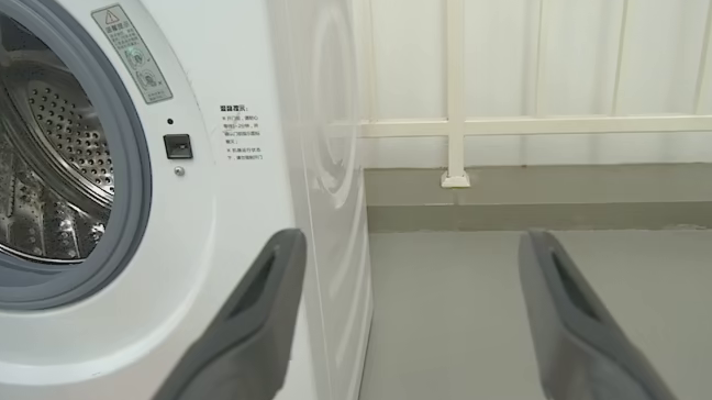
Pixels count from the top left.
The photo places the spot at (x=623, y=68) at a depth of 124.0cm.
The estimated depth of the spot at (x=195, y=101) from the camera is 44.4cm.
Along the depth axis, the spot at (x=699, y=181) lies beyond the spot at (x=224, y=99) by 86.8cm.
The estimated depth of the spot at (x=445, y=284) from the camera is 108.3cm.
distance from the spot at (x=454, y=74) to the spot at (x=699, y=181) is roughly 67.0cm
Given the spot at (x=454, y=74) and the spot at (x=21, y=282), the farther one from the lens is the spot at (x=454, y=74).
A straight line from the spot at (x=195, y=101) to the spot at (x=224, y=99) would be 3.5cm long.
